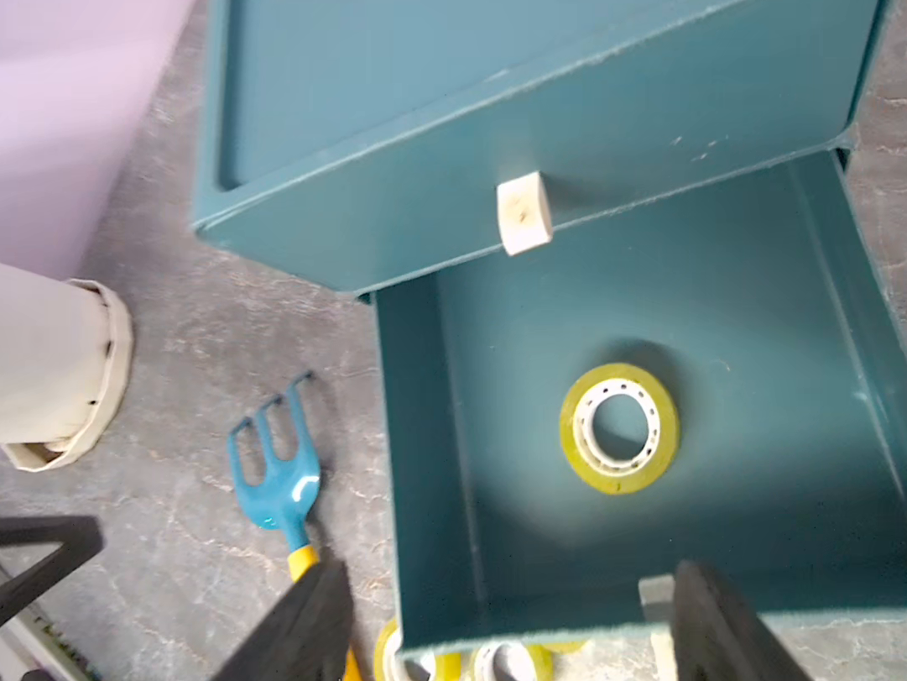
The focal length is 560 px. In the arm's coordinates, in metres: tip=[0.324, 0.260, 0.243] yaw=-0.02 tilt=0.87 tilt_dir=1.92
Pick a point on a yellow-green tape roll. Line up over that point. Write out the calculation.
Yellow-green tape roll: pixel (615, 475)
Spot straight below the gripper: (656, 534)
Error right in the picture ≈ -0.012 m
Error up in the picture ≈ 0.021 m
Picture right, in the arm's axes = (cos(yaw), sin(yaw)) = (cos(-0.02), sin(-0.02)) = (1.000, -0.020)
Picture up, in the arm's axes = (-sin(yaw), cos(yaw)) = (0.020, 1.000)
Move = error right * picture right + error up * picture up = -0.012 * (1.000, -0.020) + 0.021 * (0.020, 1.000) = (-0.012, 0.021) m
New position = tip + move = (0.324, 0.260) + (-0.012, 0.021) = (0.312, 0.281) m
Distance to move = sqrt((-0.012)^2 + 0.021^2) = 0.024 m
Lined up before moving (within 0.02 m)? 0.024 >= 0.02, so no
